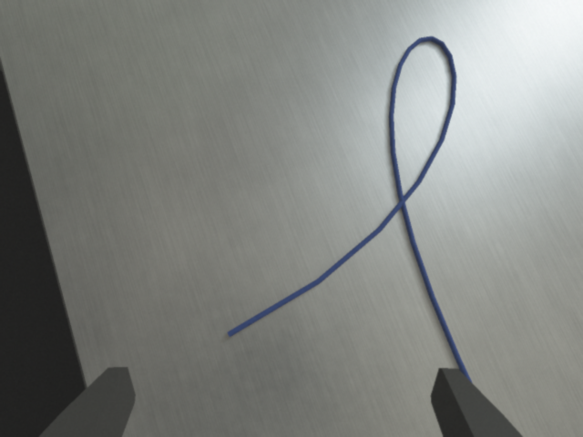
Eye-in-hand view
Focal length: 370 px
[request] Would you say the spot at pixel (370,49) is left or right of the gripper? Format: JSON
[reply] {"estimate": "right"}
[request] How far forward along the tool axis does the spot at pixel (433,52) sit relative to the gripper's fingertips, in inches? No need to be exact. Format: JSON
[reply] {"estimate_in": 7}
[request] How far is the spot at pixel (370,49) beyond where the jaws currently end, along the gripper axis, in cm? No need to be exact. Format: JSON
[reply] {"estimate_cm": 19}
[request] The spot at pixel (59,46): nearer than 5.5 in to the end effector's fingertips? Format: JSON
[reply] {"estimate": false}
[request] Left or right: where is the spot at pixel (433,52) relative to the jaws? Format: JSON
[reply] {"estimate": "right"}
